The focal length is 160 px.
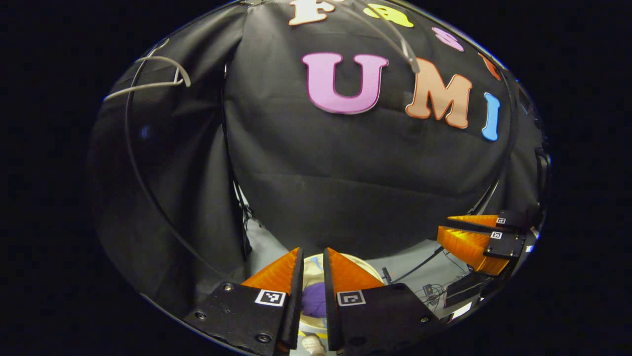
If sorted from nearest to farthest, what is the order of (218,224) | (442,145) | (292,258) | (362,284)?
(362,284) < (292,258) < (442,145) < (218,224)

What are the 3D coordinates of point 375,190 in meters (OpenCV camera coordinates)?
(0.238, 0.044, 0.586)

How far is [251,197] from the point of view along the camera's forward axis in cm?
71.6

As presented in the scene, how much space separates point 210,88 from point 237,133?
9.95 inches

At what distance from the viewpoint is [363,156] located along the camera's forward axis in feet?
1.759

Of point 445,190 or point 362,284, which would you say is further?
point 445,190

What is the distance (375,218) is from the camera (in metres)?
0.649

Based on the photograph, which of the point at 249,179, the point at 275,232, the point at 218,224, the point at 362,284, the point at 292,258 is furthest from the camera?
the point at 275,232

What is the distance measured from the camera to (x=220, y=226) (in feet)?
1.846

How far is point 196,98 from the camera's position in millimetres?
353

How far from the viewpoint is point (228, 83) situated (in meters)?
0.471

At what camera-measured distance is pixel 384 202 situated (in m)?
0.606

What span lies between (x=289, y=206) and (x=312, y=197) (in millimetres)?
125

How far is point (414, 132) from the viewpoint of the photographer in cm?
45.8

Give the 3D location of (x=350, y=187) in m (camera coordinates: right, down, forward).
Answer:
(0.136, 0.030, 0.595)

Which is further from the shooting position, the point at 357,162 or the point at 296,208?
the point at 296,208

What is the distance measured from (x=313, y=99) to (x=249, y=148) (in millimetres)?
328

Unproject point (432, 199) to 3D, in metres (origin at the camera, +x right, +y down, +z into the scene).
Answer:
(0.505, 0.095, 0.543)

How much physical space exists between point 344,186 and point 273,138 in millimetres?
338

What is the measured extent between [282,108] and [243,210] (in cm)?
59.4

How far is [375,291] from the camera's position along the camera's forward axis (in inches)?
2.56

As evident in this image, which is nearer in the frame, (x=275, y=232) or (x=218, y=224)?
(x=218, y=224)

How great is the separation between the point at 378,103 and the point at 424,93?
18.1 cm
